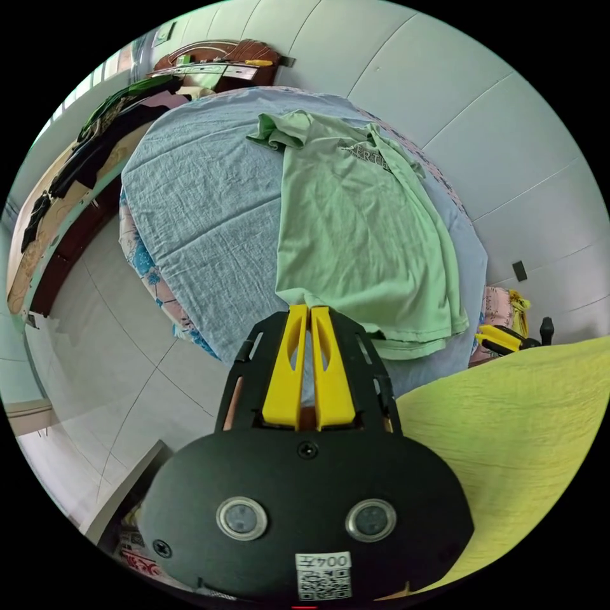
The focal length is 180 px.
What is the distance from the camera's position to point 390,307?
1.523 feet

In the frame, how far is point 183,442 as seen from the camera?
1.239 meters

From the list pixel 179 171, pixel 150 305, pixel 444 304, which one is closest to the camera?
pixel 179 171

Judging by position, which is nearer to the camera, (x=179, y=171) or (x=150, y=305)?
(x=179, y=171)

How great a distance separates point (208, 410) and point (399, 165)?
2286mm

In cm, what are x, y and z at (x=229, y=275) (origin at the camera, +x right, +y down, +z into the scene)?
(-16.9, -7.3, 35.4)

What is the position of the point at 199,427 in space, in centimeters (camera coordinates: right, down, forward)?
(-105.7, 114.2, 132.5)

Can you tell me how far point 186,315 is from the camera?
31.6 cm

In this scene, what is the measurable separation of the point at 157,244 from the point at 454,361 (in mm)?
1005

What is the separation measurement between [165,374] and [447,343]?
2.061 meters

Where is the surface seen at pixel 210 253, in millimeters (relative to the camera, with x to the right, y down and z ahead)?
(-214, -122, 347)

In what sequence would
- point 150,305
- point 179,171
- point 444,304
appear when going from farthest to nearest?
point 150,305
point 444,304
point 179,171

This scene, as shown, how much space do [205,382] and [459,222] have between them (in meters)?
2.357

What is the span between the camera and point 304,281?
400mm

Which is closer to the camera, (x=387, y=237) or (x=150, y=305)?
(x=387, y=237)

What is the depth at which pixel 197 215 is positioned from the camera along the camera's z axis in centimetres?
34.9

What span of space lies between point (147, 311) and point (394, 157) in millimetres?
2215

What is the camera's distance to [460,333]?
1.829 ft

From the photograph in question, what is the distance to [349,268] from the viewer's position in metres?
0.443

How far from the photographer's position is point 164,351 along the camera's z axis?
1.318 meters

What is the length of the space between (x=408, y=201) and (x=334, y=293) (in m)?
0.610

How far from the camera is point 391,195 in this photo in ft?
1.949
